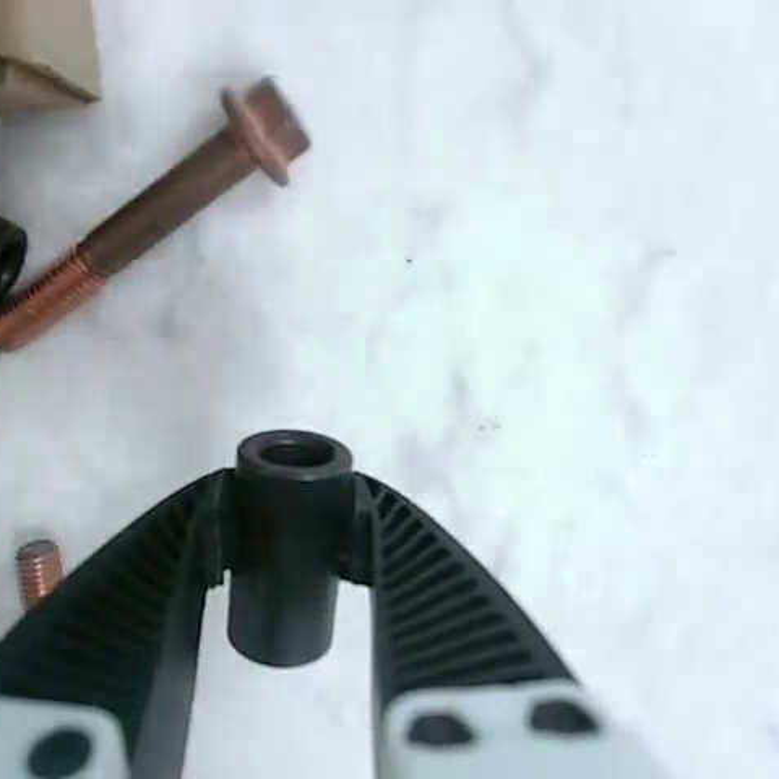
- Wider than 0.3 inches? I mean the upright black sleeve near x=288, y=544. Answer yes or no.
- yes
